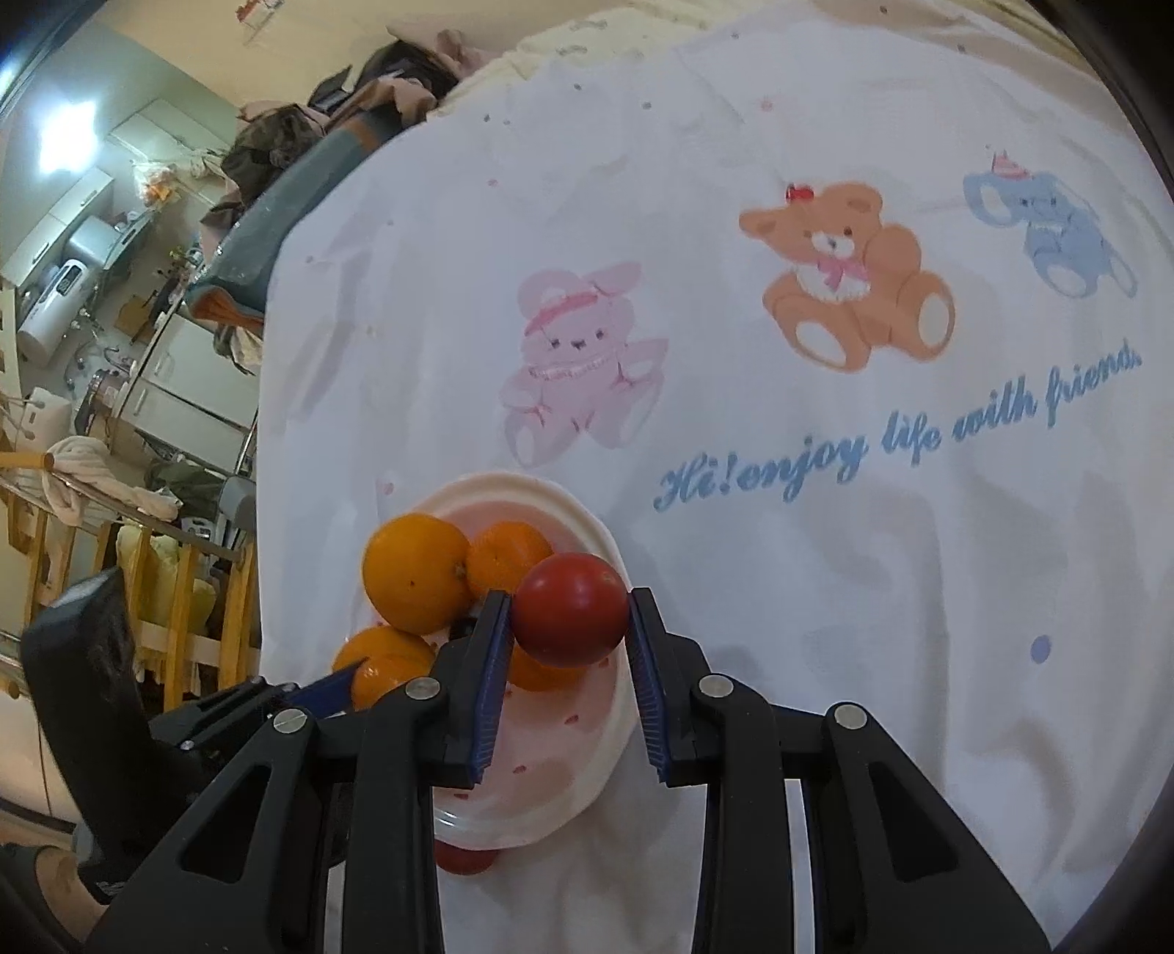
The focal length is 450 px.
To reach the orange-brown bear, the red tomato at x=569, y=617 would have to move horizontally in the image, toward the right.
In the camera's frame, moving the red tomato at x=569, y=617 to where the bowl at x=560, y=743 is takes 0.4 centimetres left, 8.8 centimetres down and 8.3 centimetres forward.
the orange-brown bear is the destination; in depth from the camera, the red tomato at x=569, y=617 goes farther
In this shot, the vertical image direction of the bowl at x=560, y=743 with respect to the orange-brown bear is down.
